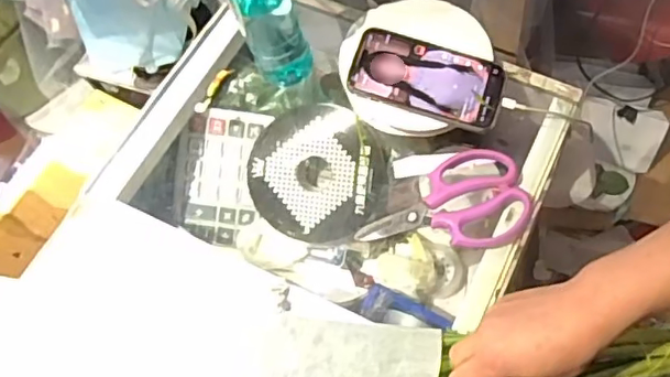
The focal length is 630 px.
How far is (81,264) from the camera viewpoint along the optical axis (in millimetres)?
618

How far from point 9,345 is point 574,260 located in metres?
0.979

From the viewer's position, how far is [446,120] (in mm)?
586

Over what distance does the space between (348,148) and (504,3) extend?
3.613 feet

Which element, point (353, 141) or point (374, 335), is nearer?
point (374, 335)

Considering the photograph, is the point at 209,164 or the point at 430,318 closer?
the point at 430,318

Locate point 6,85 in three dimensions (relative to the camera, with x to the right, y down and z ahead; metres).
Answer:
(-0.692, -0.222, 1.445)

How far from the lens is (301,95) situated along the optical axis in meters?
0.702

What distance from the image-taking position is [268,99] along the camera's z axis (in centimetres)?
70.8

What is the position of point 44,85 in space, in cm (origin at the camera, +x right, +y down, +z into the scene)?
(-58.5, -21.3, 137.3)

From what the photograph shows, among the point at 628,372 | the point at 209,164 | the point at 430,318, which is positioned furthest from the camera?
the point at 209,164

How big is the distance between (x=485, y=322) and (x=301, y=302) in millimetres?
192

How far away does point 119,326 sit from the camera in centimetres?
59.8

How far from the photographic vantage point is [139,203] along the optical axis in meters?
0.634

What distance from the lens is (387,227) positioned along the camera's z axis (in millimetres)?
573

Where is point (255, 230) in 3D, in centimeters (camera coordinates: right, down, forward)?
(-8.4, 4.7, 71.9)

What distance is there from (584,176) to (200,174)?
0.472m

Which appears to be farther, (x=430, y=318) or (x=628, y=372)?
(x=430, y=318)

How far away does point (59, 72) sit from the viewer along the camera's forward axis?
136.5 cm

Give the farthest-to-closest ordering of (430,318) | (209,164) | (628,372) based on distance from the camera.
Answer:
(209,164) → (430,318) → (628,372)

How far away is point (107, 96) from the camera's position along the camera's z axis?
1411 mm

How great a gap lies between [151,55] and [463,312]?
0.873 m

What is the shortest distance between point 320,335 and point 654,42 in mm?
677
